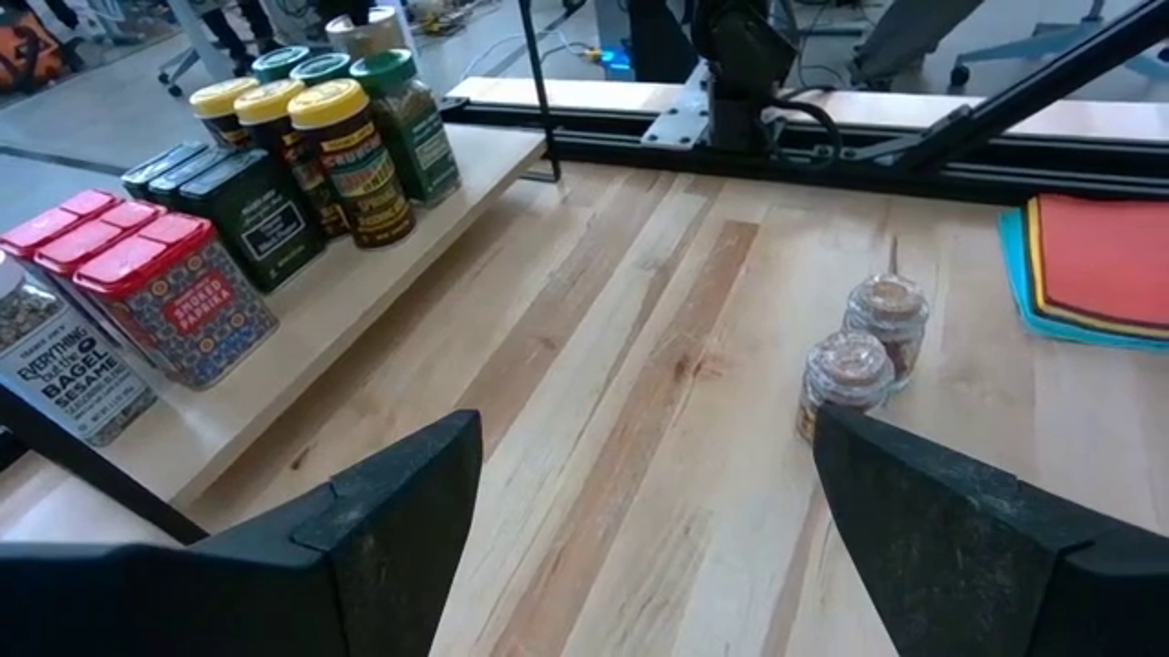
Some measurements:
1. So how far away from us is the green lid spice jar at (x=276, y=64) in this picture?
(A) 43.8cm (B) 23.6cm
A
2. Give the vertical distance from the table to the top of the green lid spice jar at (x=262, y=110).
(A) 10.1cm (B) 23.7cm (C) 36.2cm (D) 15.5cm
D
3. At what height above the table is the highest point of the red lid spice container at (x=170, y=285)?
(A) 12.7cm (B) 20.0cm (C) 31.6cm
A
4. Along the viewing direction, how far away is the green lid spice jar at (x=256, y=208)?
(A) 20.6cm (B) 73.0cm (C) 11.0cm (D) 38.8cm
D
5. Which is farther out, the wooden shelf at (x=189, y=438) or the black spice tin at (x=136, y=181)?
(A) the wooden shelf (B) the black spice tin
B
